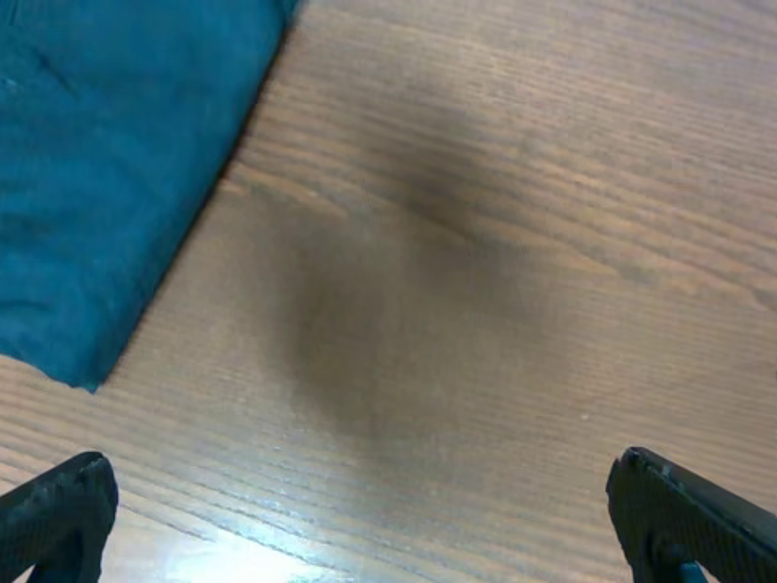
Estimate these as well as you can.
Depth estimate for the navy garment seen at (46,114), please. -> 26.4 centimeters
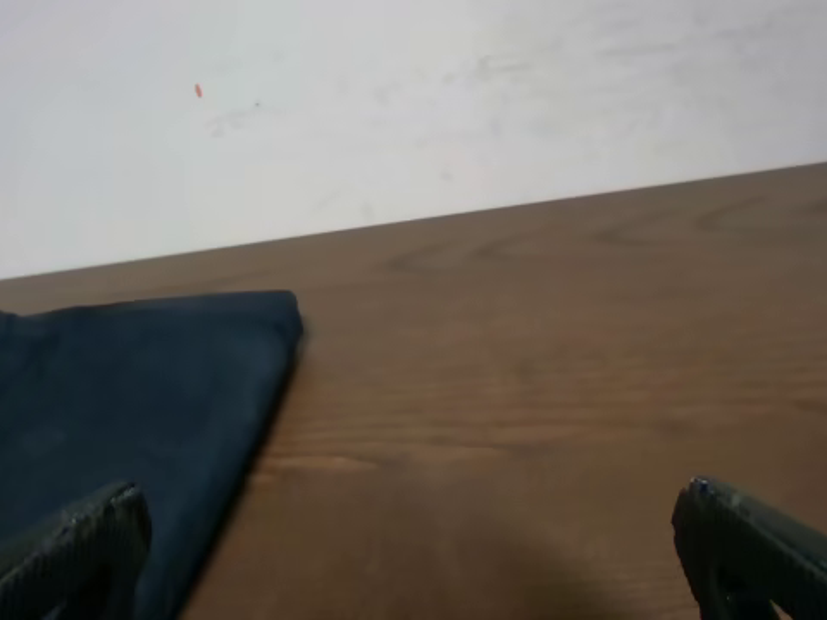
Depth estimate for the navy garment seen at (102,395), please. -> 35.3 centimeters
